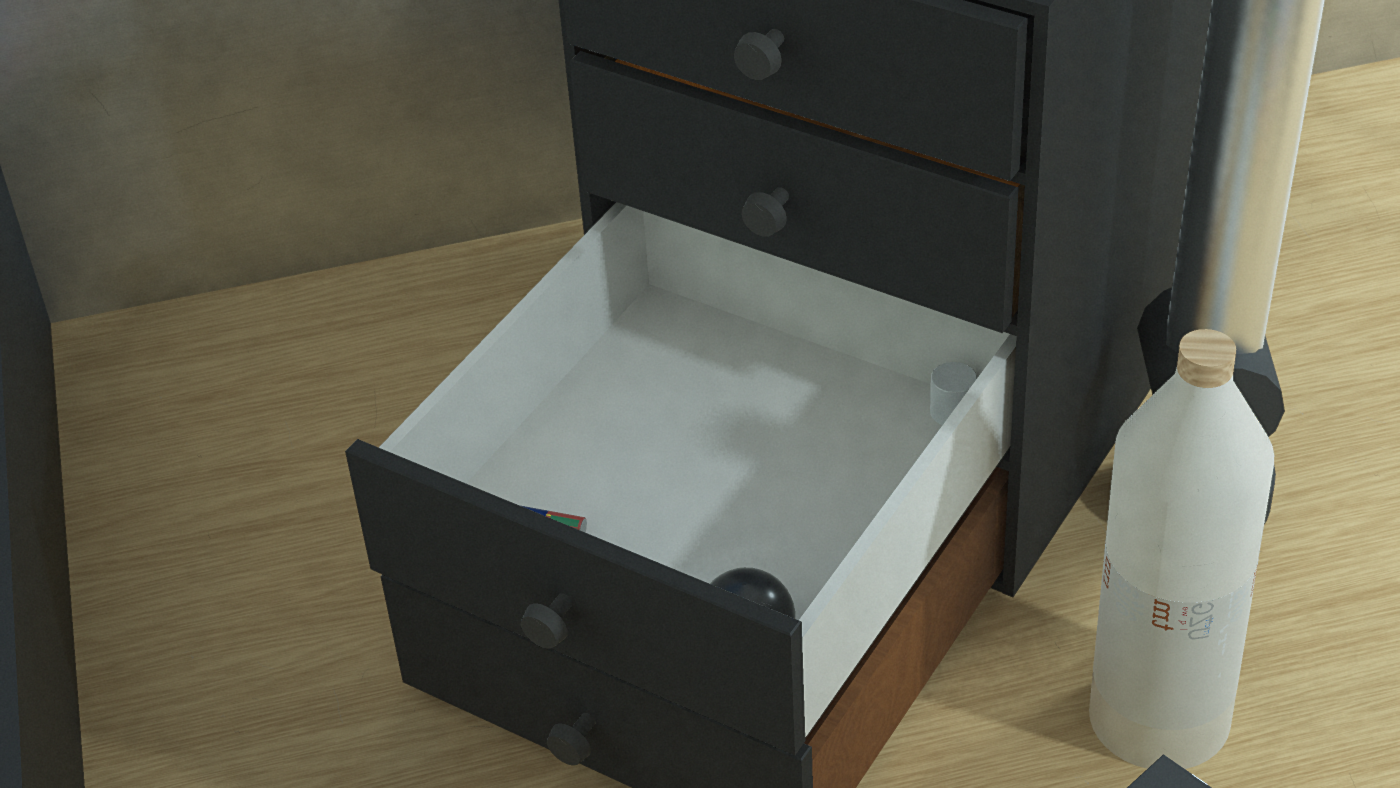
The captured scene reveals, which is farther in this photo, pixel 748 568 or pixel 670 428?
pixel 670 428

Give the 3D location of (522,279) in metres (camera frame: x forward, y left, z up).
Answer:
(1.817, 0.138, 0.089)

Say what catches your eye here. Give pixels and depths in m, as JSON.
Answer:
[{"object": "cylinder", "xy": [949, 388], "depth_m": 1.474}]

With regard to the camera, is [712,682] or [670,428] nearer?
[712,682]

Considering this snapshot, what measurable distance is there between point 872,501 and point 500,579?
0.244 metres

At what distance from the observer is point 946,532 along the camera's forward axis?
4.675ft

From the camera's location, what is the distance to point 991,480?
5.122 ft

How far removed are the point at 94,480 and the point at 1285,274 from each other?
2.942 feet

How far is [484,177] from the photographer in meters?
1.818

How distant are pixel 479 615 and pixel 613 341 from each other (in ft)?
0.829

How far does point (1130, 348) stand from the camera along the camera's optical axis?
1.605 meters

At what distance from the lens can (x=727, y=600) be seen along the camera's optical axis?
1.259 meters

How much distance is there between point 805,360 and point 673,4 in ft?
0.945

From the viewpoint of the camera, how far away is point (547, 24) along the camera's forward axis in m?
1.740

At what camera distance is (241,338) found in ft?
5.848

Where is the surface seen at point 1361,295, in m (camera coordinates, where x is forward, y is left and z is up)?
(1.754, -0.496, 0.074)

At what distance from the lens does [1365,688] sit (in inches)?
58.29

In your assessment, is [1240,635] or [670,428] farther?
[670,428]
